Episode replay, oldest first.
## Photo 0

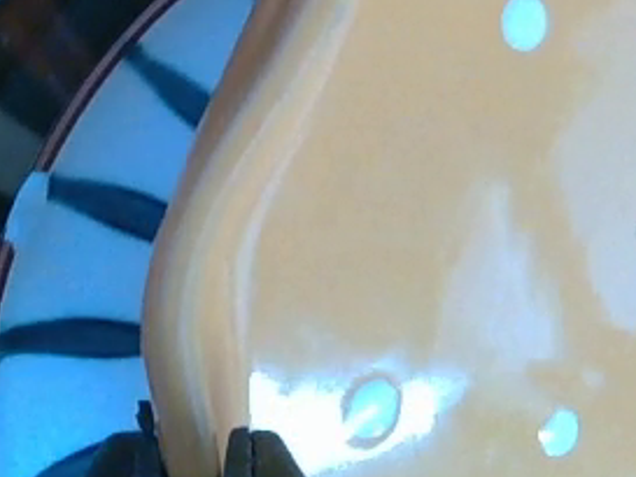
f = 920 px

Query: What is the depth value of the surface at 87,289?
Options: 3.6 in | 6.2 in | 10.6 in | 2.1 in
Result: 6.2 in
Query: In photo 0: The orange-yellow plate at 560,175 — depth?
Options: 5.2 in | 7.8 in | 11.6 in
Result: 5.2 in
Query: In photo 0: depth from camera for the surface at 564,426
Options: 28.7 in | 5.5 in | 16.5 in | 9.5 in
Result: 5.5 in
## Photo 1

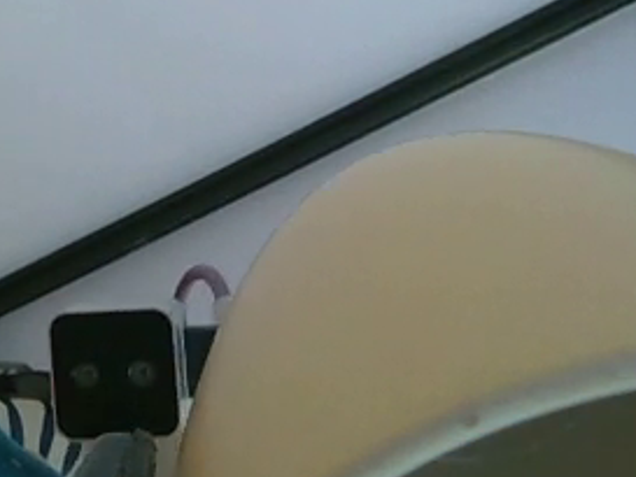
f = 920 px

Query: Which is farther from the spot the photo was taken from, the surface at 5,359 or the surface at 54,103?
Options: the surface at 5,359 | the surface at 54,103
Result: the surface at 5,359
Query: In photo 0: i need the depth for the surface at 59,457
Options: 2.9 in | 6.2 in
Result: 6.2 in
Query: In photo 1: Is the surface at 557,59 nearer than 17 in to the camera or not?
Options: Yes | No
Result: No
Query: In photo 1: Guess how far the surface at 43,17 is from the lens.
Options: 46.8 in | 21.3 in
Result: 21.3 in
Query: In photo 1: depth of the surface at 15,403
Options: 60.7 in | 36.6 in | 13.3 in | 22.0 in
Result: 22.0 in
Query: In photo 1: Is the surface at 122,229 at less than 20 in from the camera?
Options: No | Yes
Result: No
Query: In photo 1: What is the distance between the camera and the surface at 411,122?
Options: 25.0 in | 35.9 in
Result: 35.9 in
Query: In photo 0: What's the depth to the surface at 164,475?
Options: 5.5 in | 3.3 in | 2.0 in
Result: 3.3 in
